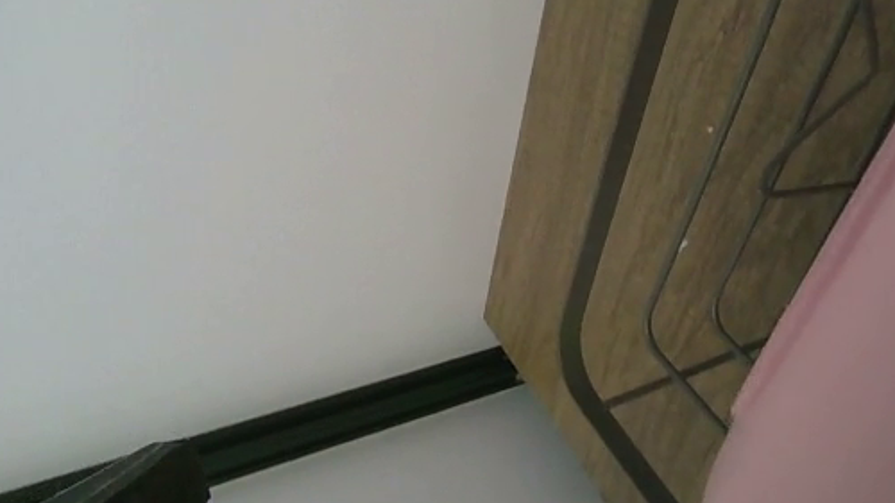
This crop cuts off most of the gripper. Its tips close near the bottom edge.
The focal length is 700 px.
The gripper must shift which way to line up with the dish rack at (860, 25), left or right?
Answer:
Right
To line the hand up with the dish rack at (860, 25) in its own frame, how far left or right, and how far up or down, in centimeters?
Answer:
12.3 centimeters right / 3.0 centimeters up
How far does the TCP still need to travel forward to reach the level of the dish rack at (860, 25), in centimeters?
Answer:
19.3 centimeters
